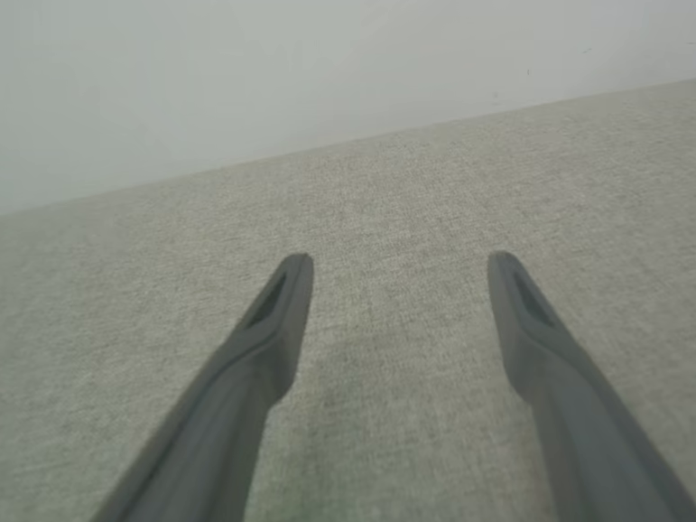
1. What is the distance between the camera and the surface at (80,476) in cm? Number only.
12.3
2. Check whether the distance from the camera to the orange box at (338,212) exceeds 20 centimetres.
Orange box not visible
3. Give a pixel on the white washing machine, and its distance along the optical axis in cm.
White washing machine not visible
4. Point to the white wall.
(291,32)
